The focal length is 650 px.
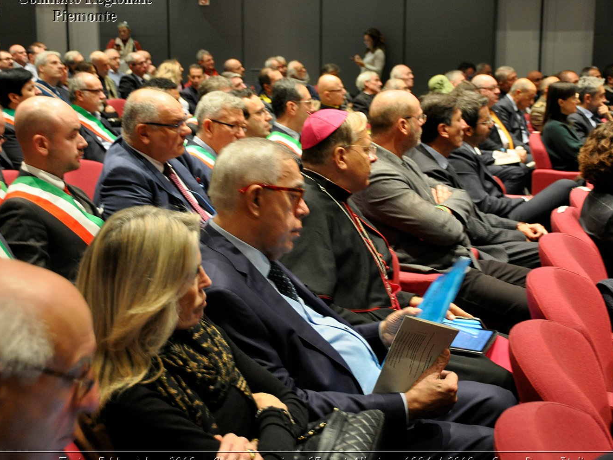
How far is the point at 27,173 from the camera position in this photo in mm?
2847

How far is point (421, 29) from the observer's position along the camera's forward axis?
12.3 m

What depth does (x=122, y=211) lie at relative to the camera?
1435mm

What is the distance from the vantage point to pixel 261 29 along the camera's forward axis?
33.5 ft

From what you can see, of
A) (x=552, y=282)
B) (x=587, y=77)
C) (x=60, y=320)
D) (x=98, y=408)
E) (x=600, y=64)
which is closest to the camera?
(x=60, y=320)

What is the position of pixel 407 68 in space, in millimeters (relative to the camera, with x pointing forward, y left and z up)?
(10249, -1597, 2561)

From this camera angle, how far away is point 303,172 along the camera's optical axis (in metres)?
2.78

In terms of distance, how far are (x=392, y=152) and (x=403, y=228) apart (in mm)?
522

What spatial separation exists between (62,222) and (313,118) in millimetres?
1114

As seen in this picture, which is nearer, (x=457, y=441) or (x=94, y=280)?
(x=94, y=280)

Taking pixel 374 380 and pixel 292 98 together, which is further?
pixel 292 98

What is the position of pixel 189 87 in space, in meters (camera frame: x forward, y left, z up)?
(9.54, 1.70, 2.07)

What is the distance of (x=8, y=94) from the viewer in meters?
5.07

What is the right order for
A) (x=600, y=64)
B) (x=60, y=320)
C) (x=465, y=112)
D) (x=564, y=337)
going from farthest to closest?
(x=600, y=64) → (x=465, y=112) → (x=564, y=337) → (x=60, y=320)

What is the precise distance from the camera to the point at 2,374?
2.65 feet

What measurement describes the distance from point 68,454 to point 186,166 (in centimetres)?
299

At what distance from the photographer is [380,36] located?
40.4 ft

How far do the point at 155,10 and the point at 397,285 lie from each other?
846 centimetres

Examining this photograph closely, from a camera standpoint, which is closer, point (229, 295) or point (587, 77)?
point (229, 295)

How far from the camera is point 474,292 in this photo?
10.2ft

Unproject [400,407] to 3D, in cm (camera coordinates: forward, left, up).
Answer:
(178, -26, -49)

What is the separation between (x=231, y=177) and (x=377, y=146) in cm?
169

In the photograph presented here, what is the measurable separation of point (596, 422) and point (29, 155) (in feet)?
8.17
